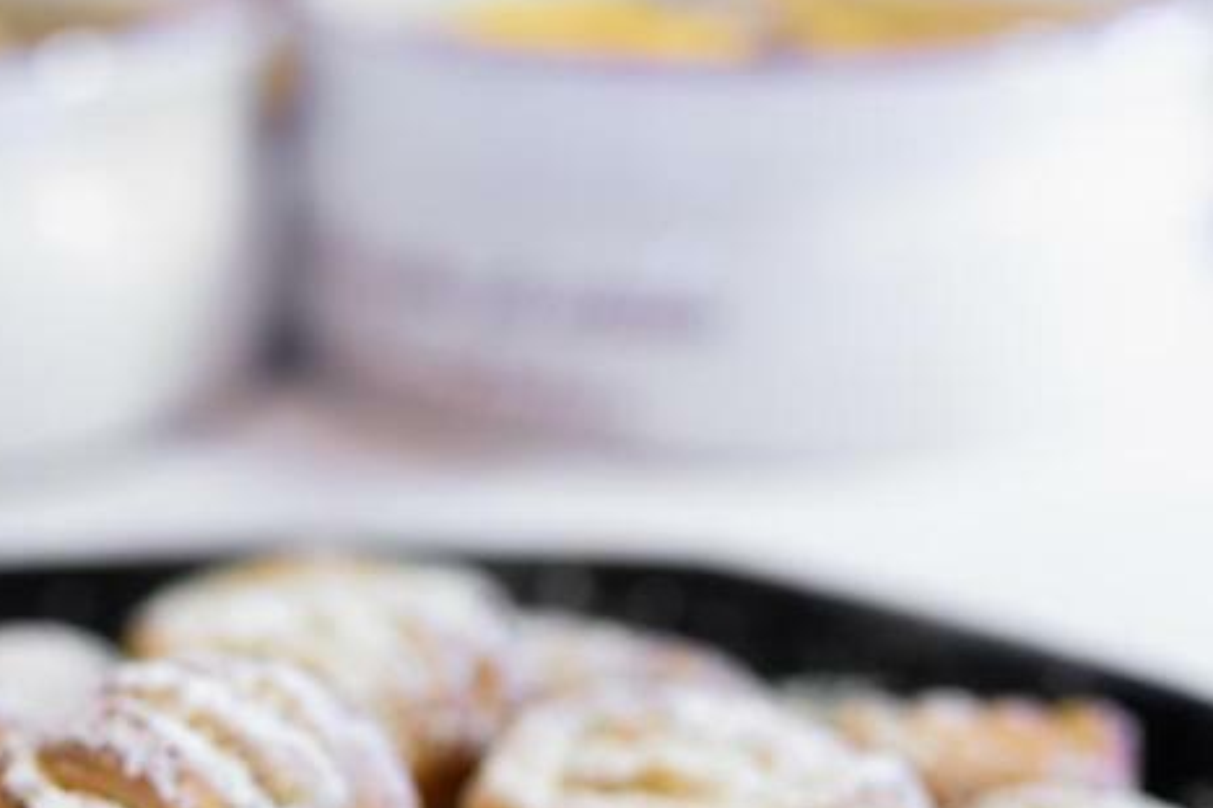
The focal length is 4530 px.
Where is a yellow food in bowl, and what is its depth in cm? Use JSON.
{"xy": [749, 19], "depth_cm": 85.3}
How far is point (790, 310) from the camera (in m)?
0.81
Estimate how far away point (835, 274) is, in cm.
80.5
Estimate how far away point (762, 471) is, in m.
0.84
